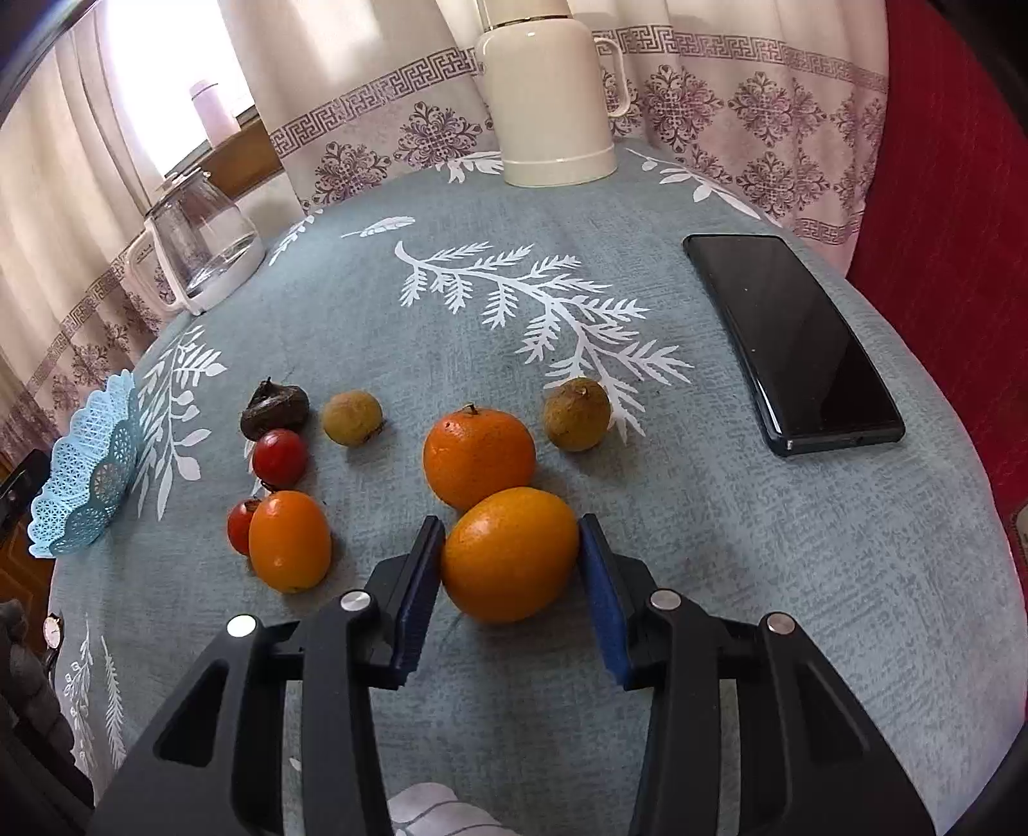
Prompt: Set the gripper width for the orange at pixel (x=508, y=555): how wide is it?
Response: 42 millimetres.

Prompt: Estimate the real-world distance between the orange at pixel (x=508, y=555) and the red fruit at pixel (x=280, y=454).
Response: 131 millimetres.

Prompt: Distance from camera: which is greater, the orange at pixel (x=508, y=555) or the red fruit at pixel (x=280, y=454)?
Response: The red fruit.

